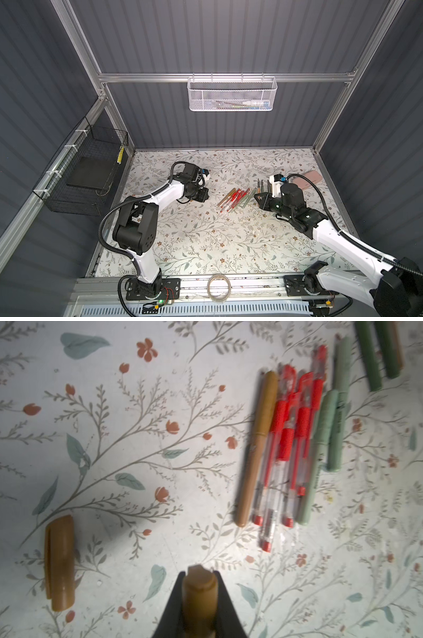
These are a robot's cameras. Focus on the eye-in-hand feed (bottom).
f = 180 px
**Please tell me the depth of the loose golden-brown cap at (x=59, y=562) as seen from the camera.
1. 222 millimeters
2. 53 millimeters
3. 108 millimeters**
3

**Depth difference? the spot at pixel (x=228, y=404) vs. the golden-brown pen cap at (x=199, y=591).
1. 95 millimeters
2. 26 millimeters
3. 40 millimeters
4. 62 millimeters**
1

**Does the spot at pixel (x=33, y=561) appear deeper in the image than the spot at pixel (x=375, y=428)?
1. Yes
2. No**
2

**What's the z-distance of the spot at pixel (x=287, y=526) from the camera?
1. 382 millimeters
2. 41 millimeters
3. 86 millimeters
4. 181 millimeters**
4

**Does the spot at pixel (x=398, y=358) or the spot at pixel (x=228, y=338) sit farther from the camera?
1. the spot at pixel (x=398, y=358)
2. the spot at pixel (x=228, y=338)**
1

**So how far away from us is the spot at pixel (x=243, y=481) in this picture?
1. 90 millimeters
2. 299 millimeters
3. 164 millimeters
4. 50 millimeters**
3

